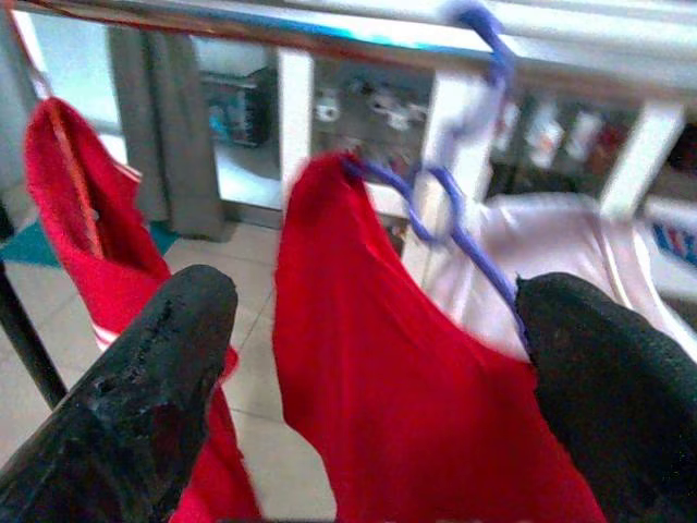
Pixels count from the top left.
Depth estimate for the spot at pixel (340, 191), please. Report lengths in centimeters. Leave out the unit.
25
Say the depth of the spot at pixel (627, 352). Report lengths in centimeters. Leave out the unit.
7
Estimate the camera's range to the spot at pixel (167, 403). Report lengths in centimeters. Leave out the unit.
6
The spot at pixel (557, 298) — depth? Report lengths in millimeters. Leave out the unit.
88
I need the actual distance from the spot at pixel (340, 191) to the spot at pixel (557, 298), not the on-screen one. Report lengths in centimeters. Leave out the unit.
18
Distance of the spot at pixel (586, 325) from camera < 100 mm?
yes
